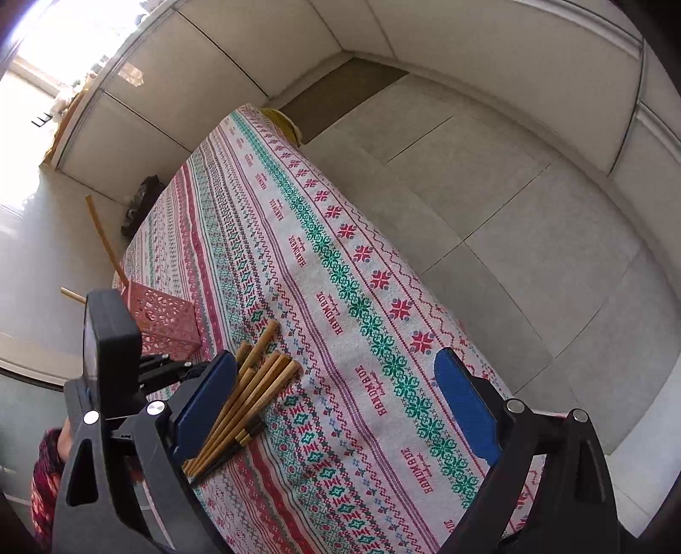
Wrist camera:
Distance of the holder @ (x=162, y=320) from the lens in inches? Just the number.
10.2
From the camera's point of view, which is nearer: the chopsticks @ (x=251, y=388) or the point at (x=455, y=490)?
point at (x=455, y=490)
The grey tiled floor @ (x=490, y=192) — depth in inches? Just the number.
19.2
Which is farther out, the point at (x=232, y=276) or the point at (x=540, y=285)?
point at (x=540, y=285)
In this picture, how far from the camera is the point at (x=309, y=196) in inches? Just the number.
10.6
